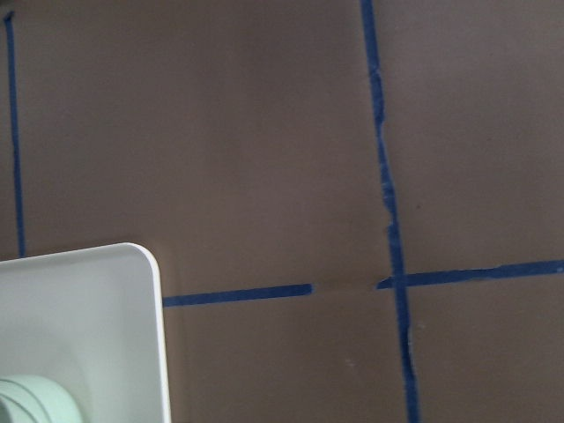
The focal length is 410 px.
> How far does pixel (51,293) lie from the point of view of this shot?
429mm.
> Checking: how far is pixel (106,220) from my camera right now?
417mm.
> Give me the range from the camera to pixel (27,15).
465mm.
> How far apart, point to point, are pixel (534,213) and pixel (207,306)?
283mm.
